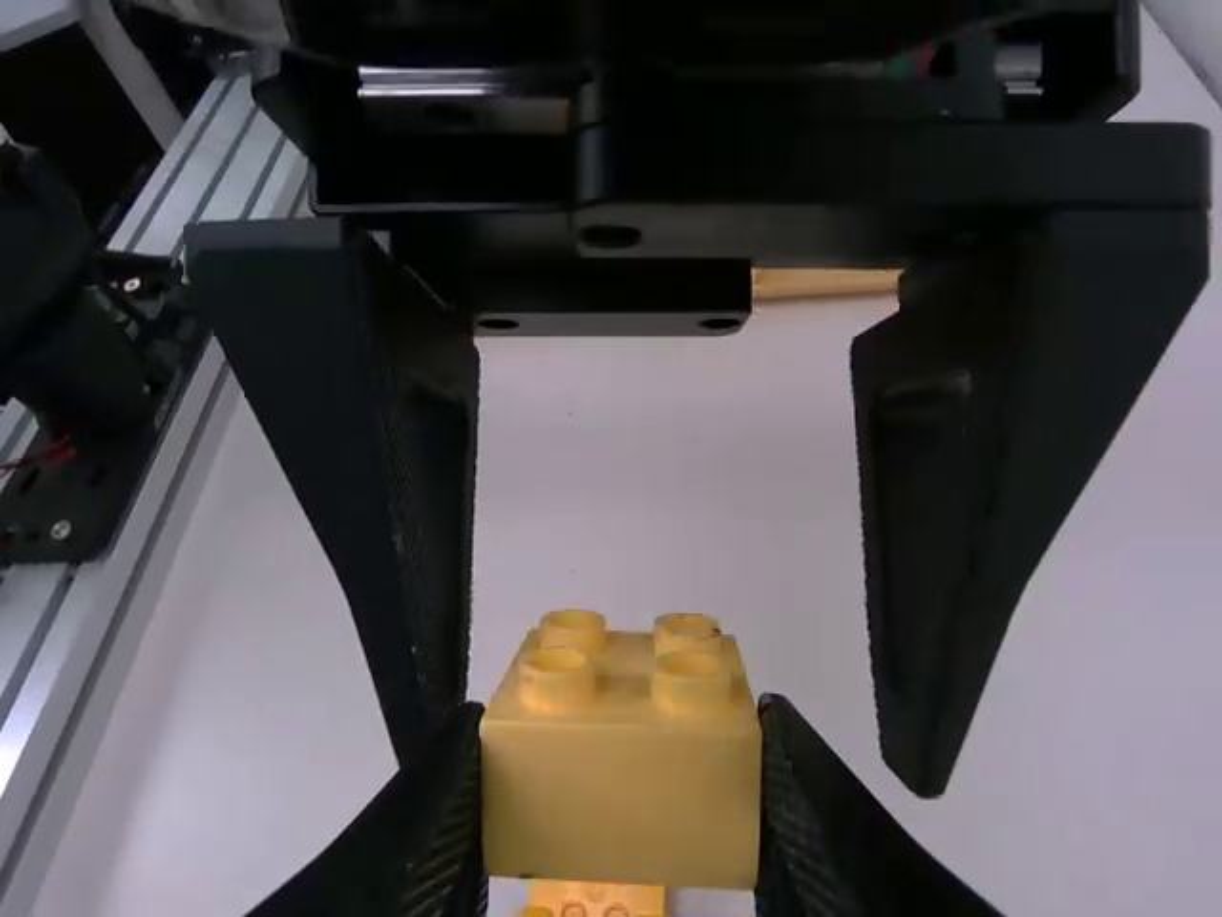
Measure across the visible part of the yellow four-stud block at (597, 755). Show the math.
Actual span ≈ 3.1 cm
Opposite edges: (481, 751), (761, 761)
Span in pixels = √((761 − 481)² + (761 − 751)²) = 280 px
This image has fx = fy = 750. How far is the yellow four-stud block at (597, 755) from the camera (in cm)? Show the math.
Distance = focal length × actual span / span in pixels = 750 × 3.1 / 280 = 8.3 cm
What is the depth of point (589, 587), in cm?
37.2
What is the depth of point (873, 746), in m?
0.313
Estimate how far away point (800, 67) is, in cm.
7.8
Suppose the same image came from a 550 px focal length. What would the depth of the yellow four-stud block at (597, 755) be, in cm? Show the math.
Distance = focal length × actual span / span in pixels = 550 × 3.1 / 280 = 6.1 cm
